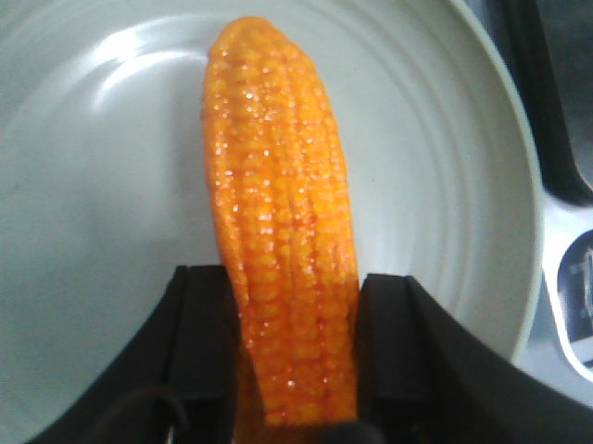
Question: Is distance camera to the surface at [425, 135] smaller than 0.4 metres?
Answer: Yes

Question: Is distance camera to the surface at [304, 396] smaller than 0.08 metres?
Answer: No

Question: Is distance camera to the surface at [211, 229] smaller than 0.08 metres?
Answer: No

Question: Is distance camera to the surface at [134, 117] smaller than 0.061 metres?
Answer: No

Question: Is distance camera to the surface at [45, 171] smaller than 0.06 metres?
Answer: No

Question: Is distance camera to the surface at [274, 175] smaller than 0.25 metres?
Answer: Yes

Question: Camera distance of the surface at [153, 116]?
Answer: 0.150 metres

